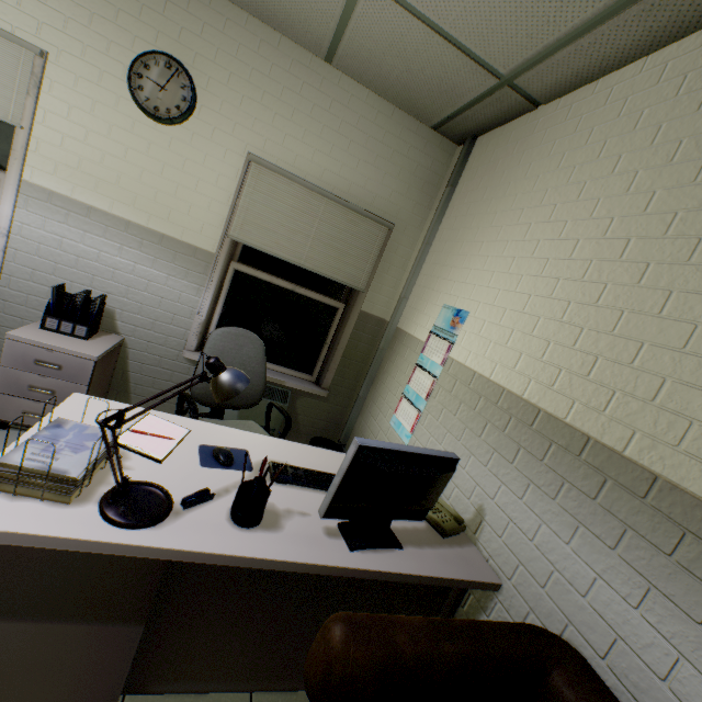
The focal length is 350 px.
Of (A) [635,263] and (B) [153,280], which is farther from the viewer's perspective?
(B) [153,280]

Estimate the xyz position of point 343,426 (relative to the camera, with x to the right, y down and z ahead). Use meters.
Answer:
(-0.07, 0.77, 3.60)

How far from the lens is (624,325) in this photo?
4.49 feet

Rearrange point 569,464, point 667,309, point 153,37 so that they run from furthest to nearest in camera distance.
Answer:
point 153,37 → point 569,464 → point 667,309

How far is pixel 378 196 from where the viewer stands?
3137 mm

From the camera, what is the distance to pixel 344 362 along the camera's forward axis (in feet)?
11.5

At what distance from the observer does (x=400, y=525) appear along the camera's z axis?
1597 millimetres

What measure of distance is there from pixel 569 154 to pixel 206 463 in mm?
2409

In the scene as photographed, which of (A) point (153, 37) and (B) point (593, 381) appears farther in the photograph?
(A) point (153, 37)

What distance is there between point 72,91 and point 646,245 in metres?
3.53

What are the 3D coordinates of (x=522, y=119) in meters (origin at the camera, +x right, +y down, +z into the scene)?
(1.18, -1.59, 2.41)

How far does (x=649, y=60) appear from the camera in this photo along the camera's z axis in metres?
1.63

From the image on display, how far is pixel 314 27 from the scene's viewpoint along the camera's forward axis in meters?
2.39

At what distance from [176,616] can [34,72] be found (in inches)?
131

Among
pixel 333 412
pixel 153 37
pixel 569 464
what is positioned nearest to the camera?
pixel 569 464

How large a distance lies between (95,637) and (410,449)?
1204 mm

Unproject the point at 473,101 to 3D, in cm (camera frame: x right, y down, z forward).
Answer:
(87, -178, 250)

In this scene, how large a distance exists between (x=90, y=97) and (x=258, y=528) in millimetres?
3070

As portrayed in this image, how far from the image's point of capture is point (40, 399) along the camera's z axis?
2.38 meters

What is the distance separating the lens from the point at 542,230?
6.30 feet

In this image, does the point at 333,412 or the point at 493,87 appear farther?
the point at 333,412

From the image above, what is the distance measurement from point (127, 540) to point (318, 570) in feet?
2.00

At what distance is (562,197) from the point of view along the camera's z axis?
1.86m
